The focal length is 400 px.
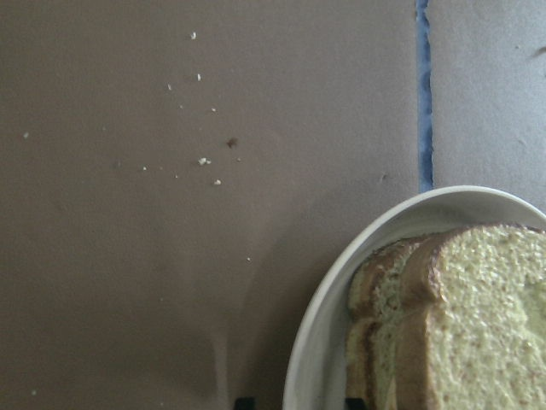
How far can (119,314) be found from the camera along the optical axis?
0.517ft

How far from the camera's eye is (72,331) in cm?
15.1

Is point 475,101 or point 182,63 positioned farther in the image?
point 475,101

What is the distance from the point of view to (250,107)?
186mm

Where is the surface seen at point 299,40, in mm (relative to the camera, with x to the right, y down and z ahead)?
(13, -83, 198)

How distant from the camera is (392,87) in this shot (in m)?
0.216

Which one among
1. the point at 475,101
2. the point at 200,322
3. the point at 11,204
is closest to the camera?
the point at 11,204

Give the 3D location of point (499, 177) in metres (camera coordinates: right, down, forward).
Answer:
(0.136, -0.018, 0.238)

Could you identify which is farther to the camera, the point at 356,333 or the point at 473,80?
the point at 473,80

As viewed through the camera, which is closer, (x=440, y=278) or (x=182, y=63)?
(x=440, y=278)

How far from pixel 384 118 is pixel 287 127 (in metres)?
0.057

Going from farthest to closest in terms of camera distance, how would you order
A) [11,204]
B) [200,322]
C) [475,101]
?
[475,101]
[200,322]
[11,204]

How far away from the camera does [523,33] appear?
0.259m

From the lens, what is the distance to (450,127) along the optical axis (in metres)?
0.228

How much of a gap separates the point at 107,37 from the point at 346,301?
0.505ft

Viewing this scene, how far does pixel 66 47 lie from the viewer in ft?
0.524

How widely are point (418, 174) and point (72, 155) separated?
0.557 feet

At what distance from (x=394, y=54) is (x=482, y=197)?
3.56 inches

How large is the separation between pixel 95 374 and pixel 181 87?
0.402 ft

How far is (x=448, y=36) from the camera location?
0.234m

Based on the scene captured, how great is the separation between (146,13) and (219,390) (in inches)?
6.52

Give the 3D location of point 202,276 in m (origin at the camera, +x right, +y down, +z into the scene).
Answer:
(-0.030, 0.030, 0.170)

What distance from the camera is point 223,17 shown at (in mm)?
185
